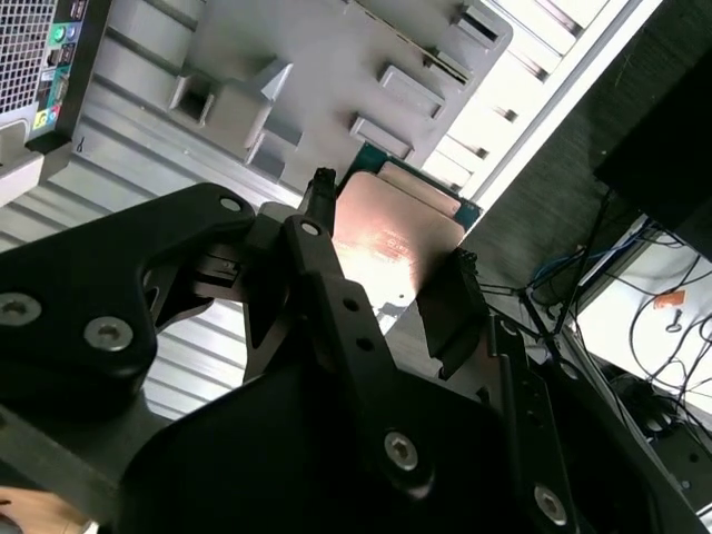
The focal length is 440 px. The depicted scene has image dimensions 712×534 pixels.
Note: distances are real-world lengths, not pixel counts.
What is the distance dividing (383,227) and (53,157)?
1.146 ft

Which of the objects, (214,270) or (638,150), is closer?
(214,270)

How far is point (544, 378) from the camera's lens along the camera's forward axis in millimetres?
108

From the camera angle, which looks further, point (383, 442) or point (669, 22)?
point (669, 22)

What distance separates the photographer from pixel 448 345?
133 mm

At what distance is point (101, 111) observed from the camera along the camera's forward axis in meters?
0.383

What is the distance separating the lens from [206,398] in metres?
0.568

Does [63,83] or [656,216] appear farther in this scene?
[656,216]

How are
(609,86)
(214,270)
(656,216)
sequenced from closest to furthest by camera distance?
(214,270) < (656,216) < (609,86)

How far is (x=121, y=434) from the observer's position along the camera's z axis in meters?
0.060

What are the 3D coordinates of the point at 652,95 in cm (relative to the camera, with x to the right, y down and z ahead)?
(79.9, -45.5, 116.8)

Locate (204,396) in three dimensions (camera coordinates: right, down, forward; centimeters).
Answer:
(-19.3, 17.0, 56.7)

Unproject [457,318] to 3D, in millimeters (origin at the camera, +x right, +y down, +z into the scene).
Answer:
(31, 16, 132)

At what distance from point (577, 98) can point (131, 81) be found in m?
0.383

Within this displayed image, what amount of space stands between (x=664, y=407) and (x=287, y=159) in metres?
1.924

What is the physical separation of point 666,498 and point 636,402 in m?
1.980

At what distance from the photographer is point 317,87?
1.204 feet

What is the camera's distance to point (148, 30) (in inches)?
13.80

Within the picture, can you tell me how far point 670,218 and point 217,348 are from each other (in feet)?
3.323

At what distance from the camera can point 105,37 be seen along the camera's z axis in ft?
1.158

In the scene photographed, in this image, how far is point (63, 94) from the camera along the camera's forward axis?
0.351 metres

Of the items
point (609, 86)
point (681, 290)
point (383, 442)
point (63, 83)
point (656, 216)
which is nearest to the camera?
point (383, 442)

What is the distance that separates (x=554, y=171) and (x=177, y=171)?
46.04 inches
